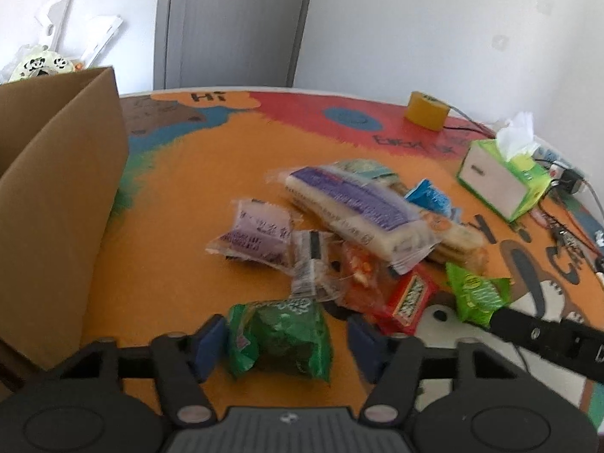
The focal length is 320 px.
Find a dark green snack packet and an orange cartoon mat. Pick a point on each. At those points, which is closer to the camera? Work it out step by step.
Dark green snack packet: pixel (280, 338), depth ≈ 13.0 cm
Orange cartoon mat: pixel (188, 181), depth ≈ 26.2 cm
Comparison: 13.0 < 26.2
Closer to the camera: dark green snack packet
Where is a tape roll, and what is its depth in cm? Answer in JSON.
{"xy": [426, 111], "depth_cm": 49.3}
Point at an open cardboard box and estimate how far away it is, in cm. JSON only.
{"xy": [34, 198], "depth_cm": 8.8}
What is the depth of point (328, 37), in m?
1.406
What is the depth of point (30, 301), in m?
0.081
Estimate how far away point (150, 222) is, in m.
0.217
